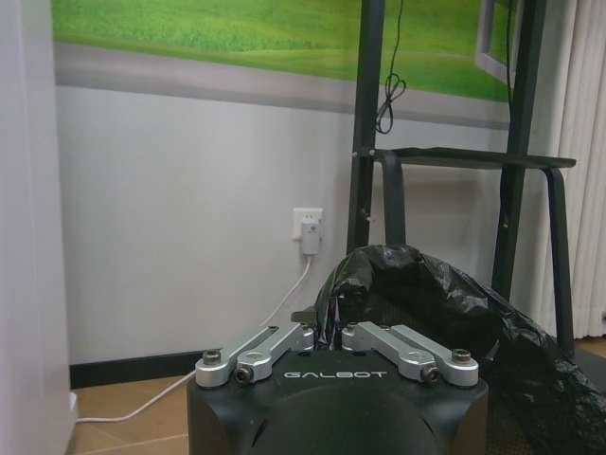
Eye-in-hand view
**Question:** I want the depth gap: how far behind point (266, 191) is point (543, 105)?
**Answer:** 14.6 cm

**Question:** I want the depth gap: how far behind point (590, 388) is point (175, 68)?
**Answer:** 58.8 cm

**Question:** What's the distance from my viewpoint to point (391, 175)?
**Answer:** 77.8 cm

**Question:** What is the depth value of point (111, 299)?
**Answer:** 87.5 cm

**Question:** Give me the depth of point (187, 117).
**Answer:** 86.5 cm

